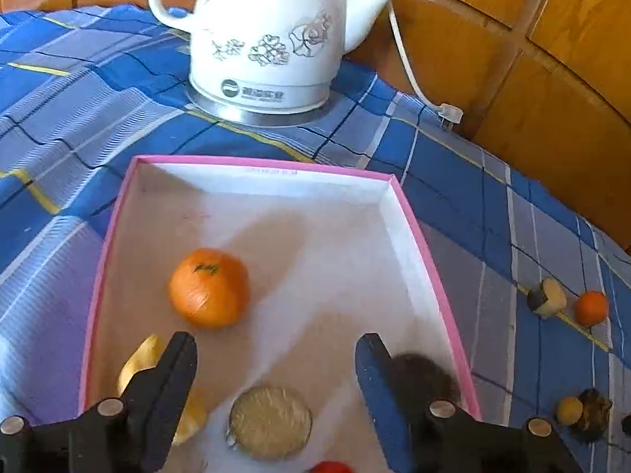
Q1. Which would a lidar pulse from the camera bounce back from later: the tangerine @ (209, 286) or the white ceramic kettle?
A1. the white ceramic kettle

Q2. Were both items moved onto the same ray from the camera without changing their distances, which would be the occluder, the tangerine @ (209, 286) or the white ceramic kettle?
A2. the tangerine

